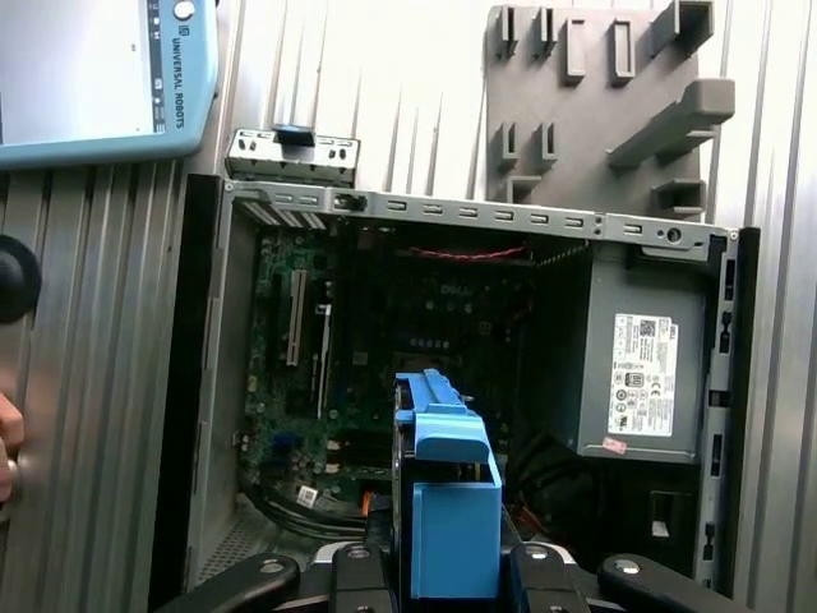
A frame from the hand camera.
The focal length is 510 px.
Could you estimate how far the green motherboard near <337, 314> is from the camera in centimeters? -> approx. 41.1 centimeters
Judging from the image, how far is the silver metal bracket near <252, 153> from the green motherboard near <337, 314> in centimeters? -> approx. 13.8 centimeters
